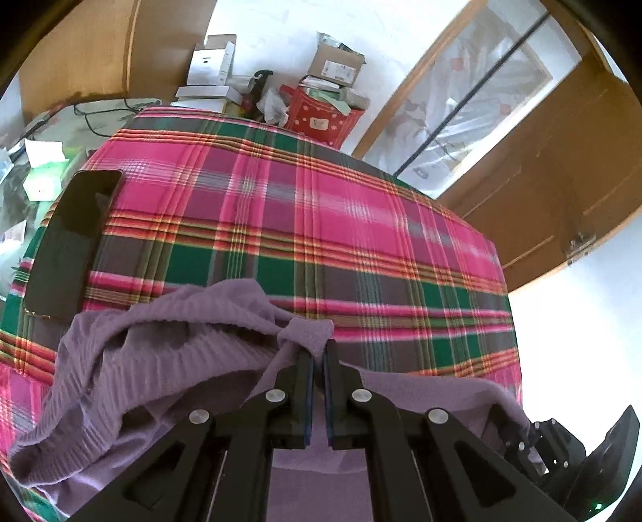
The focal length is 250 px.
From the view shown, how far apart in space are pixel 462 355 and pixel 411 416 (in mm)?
279

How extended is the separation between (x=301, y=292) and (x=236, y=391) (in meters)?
0.112

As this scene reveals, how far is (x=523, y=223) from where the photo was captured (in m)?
0.901

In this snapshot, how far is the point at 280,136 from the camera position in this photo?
318 mm

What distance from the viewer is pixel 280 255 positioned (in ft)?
0.778

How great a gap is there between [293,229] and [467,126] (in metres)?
1.702

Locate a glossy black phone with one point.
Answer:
(68, 245)

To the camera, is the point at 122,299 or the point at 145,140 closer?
the point at 122,299

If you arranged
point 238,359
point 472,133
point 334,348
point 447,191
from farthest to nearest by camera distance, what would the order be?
point 447,191
point 472,133
point 238,359
point 334,348

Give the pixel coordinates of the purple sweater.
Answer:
(161, 353)

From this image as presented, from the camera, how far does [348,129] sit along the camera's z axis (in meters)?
0.936

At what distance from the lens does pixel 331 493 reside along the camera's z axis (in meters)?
0.155

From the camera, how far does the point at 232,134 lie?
283mm

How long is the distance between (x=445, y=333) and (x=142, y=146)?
1.521 ft

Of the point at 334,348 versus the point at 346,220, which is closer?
the point at 334,348

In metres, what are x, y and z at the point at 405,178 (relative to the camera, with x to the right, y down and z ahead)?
(0.680, -0.805, 1.705)

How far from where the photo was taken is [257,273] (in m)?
0.220

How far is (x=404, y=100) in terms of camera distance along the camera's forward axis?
0.927 metres

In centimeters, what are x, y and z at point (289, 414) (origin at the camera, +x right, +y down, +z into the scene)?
(-1.0, 4.5, 7.5)

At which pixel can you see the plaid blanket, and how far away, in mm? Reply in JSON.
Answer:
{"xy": [321, 209], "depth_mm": 286}
